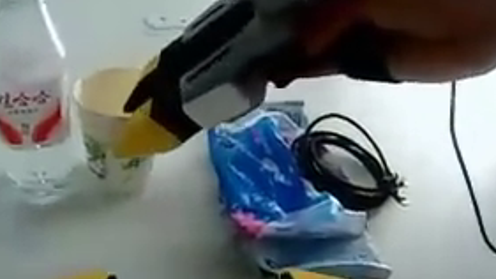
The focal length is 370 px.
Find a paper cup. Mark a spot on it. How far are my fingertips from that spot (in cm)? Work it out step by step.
Where the fingertips would meet: at (192, 256), depth ≈ 12.4 cm
Paper cup: at (101, 94), depth ≈ 28.0 cm
Ahead = object depth - fingertip depth = 28.0 - 12.4 = 15.6 cm
Right of the fingertips ≈ -7.4 cm
Down from the fingertips ≈ -6.5 cm
Total distance = √(ahead² + right² + down²) = √(15.6² + (-7.4)² + (-6.5)²) = 18.4 cm
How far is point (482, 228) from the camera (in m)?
0.29
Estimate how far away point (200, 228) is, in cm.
26.8
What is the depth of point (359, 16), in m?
0.15
